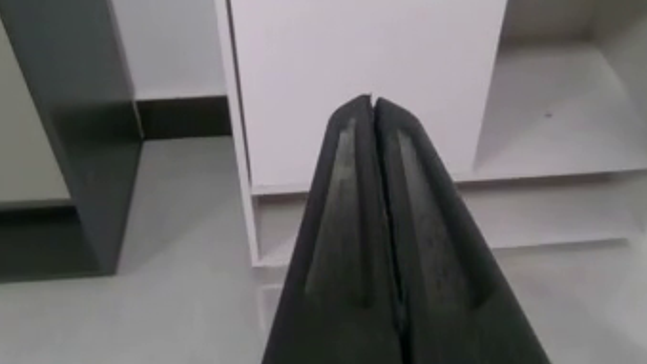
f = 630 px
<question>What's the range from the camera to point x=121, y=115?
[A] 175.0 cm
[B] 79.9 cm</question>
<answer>[B]</answer>
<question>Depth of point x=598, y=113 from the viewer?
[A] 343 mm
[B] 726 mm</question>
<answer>[B]</answer>
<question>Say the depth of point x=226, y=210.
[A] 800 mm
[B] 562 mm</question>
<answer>[A]</answer>
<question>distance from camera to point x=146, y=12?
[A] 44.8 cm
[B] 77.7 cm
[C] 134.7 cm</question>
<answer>[B]</answer>
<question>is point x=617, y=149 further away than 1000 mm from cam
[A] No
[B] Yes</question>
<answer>[A]</answer>
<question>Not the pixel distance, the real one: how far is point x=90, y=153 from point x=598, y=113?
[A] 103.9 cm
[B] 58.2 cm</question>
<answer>[B]</answer>
